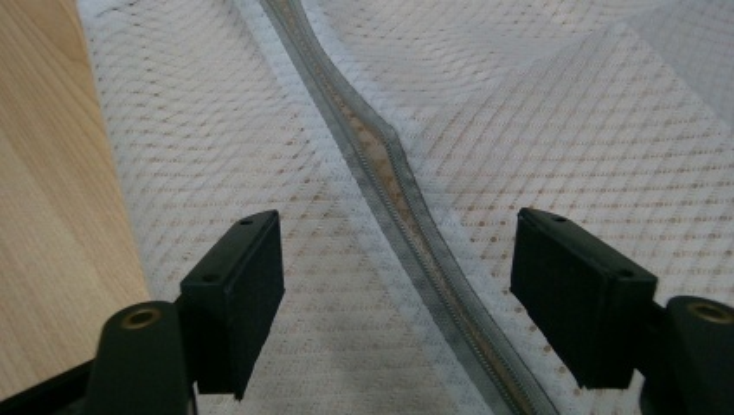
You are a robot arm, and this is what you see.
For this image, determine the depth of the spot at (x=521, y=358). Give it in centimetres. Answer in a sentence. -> The spot at (x=521, y=358) sits about 12.2 cm away.
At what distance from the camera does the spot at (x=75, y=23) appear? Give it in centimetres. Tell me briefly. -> Somewhere near 17.0 cm.
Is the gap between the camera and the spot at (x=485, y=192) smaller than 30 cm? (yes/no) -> Yes.
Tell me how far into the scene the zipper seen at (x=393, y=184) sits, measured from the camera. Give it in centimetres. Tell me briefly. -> Approximately 14.0 cm.
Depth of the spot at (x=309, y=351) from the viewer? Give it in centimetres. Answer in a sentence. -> I'd say 12.1 cm.
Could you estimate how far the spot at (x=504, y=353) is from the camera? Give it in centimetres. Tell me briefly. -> Around 12.2 cm.
